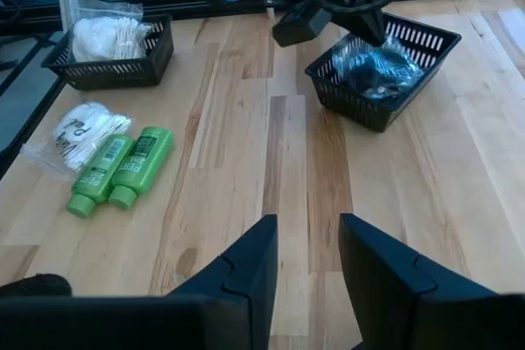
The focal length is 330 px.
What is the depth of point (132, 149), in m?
0.363
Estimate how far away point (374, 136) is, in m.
0.363
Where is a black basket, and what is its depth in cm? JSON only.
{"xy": [428, 41], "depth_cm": 39.4}
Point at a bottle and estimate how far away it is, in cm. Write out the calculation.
Position in the image: (93, 187)
Edges: (76, 214), (124, 135)
Apparent span = √((124 - 76)² + (214 - 135)²) = 92 px
Actual span ≈ 9.8 cm
Depth = focal length × actual span / apparent span = 330 × 9.8 / 92 = 35.2 cm
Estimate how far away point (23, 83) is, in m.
1.980
